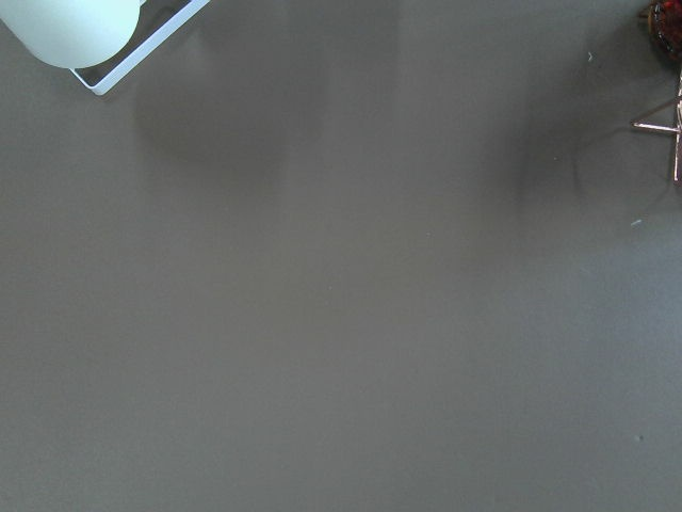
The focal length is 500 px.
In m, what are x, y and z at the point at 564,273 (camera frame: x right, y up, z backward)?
(0.174, -0.011, -0.387)

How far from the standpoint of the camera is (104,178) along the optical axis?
372 mm

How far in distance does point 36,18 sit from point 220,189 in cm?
15.6

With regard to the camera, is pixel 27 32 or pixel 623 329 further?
pixel 623 329

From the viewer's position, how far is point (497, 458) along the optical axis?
1.240 feet

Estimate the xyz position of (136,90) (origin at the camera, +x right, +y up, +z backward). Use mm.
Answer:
(-155, 128, -376)

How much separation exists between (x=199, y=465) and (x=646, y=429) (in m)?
0.343

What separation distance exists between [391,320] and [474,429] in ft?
0.342

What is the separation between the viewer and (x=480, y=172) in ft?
1.268

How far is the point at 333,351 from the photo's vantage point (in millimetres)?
375

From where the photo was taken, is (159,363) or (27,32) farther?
(159,363)

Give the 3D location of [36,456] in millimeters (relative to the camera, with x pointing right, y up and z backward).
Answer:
(-223, -144, -361)

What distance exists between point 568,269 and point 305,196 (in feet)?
0.697

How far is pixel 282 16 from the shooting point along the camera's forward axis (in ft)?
1.260

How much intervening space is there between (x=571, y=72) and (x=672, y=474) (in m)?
0.326

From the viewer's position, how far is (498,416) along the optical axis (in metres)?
0.379

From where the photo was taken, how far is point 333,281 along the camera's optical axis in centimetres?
37.7

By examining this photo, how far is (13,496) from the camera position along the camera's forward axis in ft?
1.177

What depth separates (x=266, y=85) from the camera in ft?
1.250

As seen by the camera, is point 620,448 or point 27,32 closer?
point 27,32

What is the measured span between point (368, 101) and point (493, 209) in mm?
129
